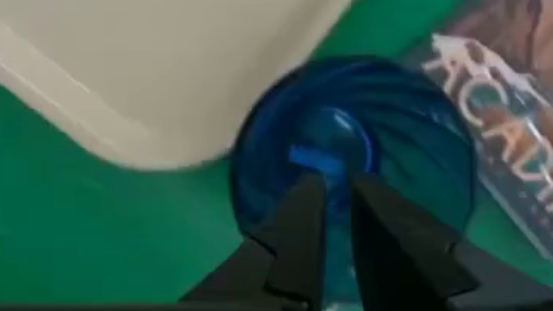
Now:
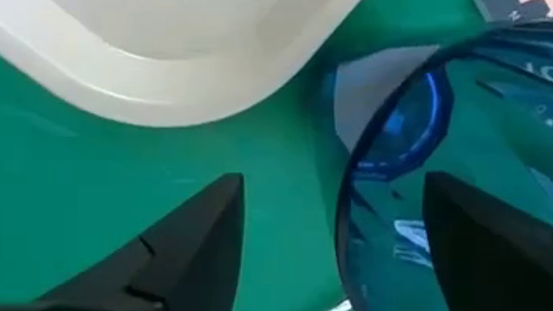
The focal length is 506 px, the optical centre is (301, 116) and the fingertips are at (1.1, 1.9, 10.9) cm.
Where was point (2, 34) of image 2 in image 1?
[54, 110]
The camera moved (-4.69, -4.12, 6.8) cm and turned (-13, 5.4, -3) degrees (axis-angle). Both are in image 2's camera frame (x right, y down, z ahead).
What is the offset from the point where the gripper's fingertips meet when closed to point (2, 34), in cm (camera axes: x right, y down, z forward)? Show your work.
Match in image 1: (54, 110)
Lens distortion: small
Without the rotation = (54, 110) rotated by (13, -5.4, 3) degrees = (-14, -26)
Parallax in y = -26 - 34 = -60 px
Pixels from centre = -26 - 116 = -142 px
Depth = (focal length · move down - pixels from centre · move ahead) / parallax = (506 · (-4.12) - (-142) · 6.8) / (-60) = (-2084.72 - (-965.6)) / (-60) = -1119.12 / (-60) = 18.7 cm
Right of the camera = (x - centre x) · depth / focal length = (2 - 301) · 18.7 / 506 = -11.1 cm
Down from the camera = (y - centre y) · depth / focal length = (34 - 116) · 18.7 / 506 = -3.0 cm
From the fingertips = (right, down, depth) - fingertips = (-11.1, -3.0, 18.7) - (1.1, 1.9, 10.9) = (-12.2, -4.9, 7.8) cm
Between the fingers? no
